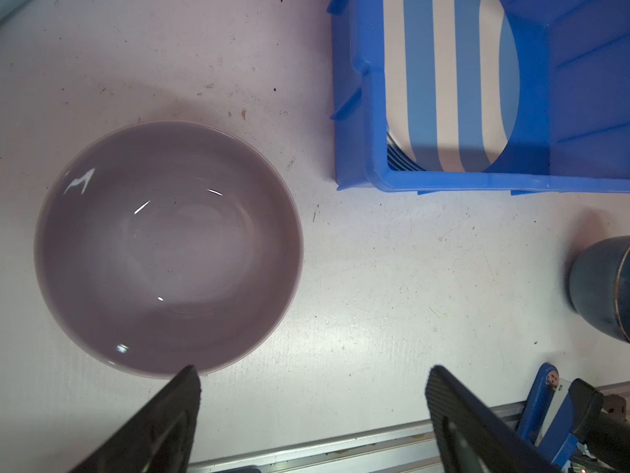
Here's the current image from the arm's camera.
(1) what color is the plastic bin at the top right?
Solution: bright blue
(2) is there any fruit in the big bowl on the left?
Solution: no, the bowl is empty.
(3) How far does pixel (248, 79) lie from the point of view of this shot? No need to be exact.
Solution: 242 millimeters
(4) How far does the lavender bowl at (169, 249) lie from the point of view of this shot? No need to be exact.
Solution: 226 millimeters
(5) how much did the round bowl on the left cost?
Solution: i can't tell the price of the bowl from a photo.
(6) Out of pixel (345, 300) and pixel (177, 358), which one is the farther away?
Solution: Pixel (345, 300)
